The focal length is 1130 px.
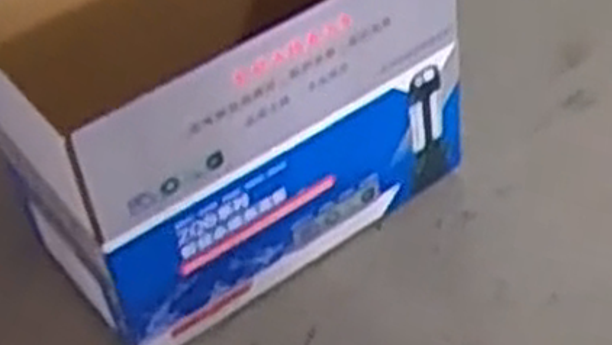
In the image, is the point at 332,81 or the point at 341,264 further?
the point at 341,264

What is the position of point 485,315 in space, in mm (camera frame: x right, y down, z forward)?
(162, 129, 1027)

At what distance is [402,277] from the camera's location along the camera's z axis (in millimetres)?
1076

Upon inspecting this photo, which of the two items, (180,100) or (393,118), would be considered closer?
(180,100)

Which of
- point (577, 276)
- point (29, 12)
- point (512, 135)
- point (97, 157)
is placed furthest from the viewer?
point (512, 135)

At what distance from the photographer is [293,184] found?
3.357ft

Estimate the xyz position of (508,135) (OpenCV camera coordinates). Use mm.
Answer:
(216, -40, 1203)

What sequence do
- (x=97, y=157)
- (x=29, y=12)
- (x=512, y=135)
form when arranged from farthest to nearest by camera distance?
(x=512, y=135)
(x=29, y=12)
(x=97, y=157)

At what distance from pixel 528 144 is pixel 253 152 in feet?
1.18

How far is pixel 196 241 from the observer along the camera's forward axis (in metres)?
0.98

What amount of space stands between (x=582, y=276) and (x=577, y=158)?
0.525ft

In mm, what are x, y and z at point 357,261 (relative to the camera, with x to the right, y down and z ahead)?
(50, 86, 1098)

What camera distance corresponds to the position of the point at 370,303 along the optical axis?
1062 mm

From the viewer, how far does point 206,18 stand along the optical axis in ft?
3.58

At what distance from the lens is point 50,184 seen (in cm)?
95.1

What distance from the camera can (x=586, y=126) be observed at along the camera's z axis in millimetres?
1185

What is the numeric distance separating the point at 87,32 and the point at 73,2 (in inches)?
1.24

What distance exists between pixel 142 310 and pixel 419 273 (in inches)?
10.51

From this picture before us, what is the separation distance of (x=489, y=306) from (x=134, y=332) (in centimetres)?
31.9

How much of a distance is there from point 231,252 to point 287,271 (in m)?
0.08

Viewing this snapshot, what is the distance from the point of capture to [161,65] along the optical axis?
106.7cm

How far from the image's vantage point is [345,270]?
43.03 inches

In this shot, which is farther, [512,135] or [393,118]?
[512,135]
